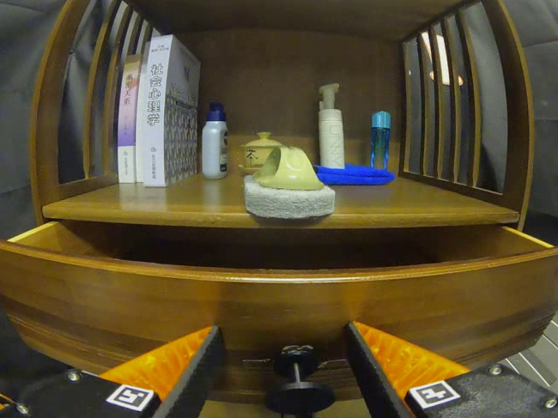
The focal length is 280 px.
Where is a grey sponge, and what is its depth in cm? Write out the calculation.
Position in the image: (270, 202)
Endpoints: (243, 194), (333, 206)
Apparent size = √((333 − 243)² + (206 − 194)²) = 91 px
Actual size ≈ 7.6 cm
Depth = focal length × actual size ÷ apparent size = 280 × 7.6 ÷ 91 = 23.4 cm
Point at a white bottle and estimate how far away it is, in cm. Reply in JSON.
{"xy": [331, 142], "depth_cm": 47.2}
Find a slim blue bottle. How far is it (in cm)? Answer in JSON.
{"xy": [381, 118], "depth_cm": 45.0}
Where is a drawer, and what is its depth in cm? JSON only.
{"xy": [106, 287], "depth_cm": 14.0}
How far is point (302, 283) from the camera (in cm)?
13.8
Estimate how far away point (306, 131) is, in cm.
55.3
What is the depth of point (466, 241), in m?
0.31
